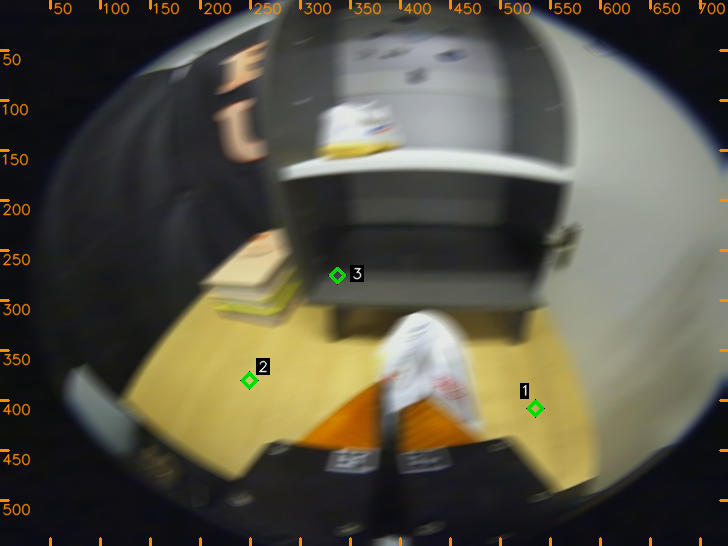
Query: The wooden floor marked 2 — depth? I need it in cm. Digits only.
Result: 34.3
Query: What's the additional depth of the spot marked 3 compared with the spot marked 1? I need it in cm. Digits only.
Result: 15.6
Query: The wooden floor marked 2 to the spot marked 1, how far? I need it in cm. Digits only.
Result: 43.6
